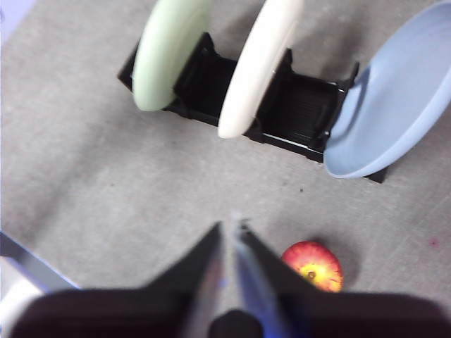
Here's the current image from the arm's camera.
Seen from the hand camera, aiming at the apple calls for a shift down.
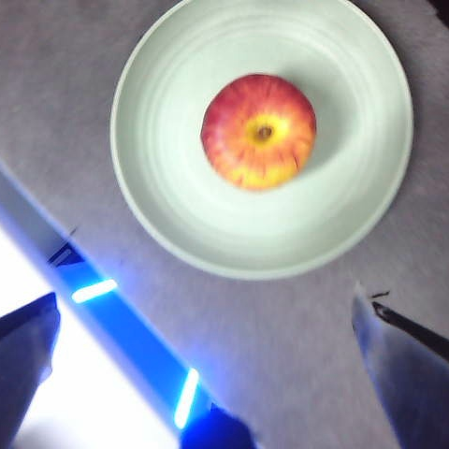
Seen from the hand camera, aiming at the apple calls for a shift up.
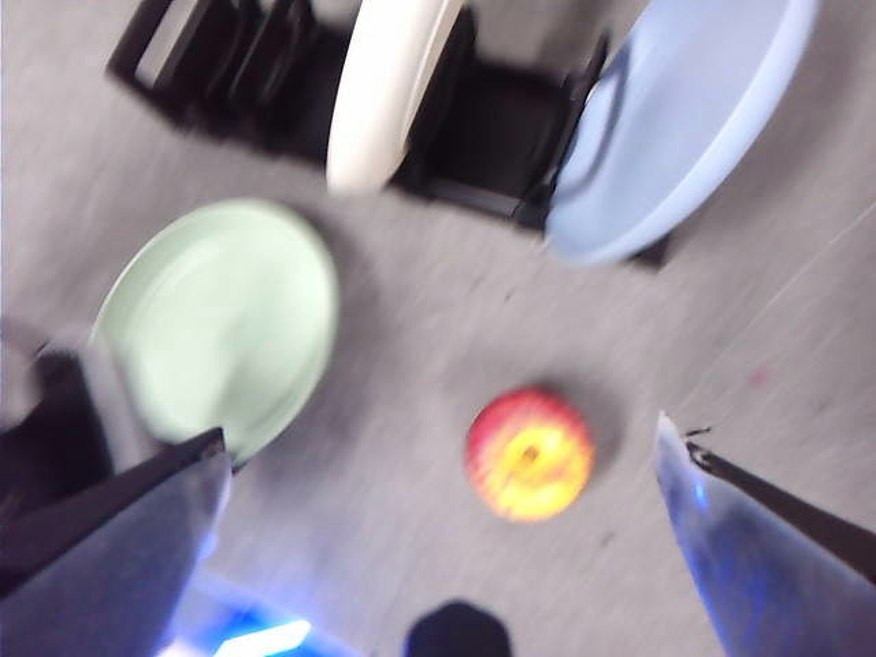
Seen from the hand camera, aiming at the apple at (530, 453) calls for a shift down.
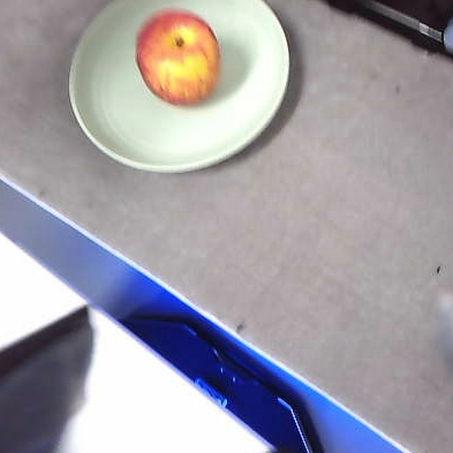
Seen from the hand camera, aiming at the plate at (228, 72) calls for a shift up.
